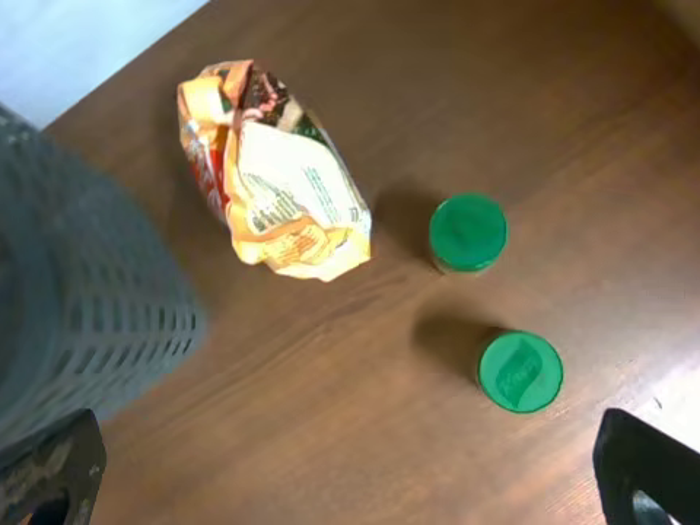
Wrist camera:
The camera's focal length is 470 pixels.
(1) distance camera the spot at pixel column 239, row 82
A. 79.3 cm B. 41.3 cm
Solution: B
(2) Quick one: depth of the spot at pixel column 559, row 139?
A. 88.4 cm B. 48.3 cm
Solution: B
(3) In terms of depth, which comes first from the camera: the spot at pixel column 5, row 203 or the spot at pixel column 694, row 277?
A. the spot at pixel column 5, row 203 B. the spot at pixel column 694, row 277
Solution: A
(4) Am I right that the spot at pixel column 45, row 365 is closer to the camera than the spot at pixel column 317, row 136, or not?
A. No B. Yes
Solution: B
